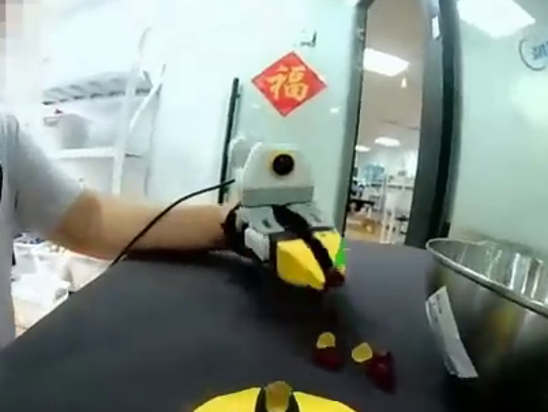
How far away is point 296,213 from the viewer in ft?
0.948

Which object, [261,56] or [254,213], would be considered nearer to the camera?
[254,213]

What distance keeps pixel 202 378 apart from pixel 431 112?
0.928 meters

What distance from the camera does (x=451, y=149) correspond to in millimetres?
746

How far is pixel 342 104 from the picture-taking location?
1689 mm

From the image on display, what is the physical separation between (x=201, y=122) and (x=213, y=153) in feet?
0.786

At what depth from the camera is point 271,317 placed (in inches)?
9.13

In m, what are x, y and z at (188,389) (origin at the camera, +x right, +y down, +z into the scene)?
(-0.047, 0.096, 0.126)

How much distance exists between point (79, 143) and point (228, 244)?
1887 mm

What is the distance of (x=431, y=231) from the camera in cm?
77.6

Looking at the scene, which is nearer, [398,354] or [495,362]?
[495,362]

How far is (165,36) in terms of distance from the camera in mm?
1810

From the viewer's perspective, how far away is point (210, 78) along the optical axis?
179.1cm

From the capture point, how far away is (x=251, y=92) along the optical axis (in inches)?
68.95

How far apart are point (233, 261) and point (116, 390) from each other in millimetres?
268

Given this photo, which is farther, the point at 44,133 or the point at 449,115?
the point at 44,133

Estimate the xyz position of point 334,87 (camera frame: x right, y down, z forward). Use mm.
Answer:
(372, -755, 1687)

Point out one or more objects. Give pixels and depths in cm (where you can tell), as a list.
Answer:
- red candy [334,278]: 19.5 cm
- steel bowl [536,330]
- yellow candy [277,396]
- white label [450,330]: 11.6 cm
